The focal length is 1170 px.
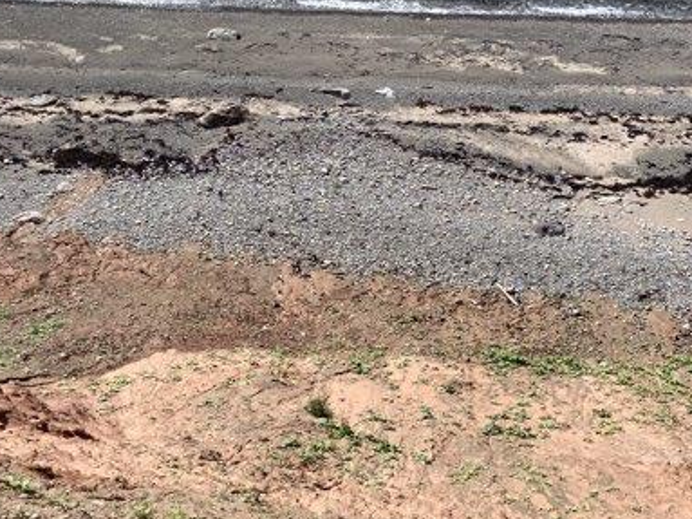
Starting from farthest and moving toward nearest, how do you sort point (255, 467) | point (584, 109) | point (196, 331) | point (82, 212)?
point (584, 109)
point (82, 212)
point (196, 331)
point (255, 467)

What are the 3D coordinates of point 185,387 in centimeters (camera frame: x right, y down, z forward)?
(-172, 138, 1261)

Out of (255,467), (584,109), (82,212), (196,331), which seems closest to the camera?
(255,467)

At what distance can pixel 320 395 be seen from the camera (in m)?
12.4

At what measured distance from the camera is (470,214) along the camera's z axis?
16.5 m

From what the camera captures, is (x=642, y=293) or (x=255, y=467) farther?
(x=642, y=293)

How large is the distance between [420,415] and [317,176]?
6.05 meters

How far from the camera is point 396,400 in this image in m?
12.4

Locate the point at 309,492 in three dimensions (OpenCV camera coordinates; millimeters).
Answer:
(-323, 2107, 10561)

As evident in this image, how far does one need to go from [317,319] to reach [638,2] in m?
13.0

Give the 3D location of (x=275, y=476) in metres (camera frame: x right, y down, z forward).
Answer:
(-0.64, 1.99, 10.77)

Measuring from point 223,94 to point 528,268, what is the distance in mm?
7093

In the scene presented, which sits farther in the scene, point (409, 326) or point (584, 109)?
point (584, 109)

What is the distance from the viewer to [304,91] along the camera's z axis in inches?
793

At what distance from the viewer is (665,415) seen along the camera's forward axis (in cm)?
1233

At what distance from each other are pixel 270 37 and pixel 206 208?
21.8 feet

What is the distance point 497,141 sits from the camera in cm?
1858

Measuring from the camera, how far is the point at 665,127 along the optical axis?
1907 centimetres

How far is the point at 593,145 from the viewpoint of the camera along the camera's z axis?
18507 mm

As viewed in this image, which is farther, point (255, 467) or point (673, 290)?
point (673, 290)

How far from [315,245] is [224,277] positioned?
141 centimetres

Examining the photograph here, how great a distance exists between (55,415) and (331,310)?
399 centimetres

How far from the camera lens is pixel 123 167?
1781 centimetres
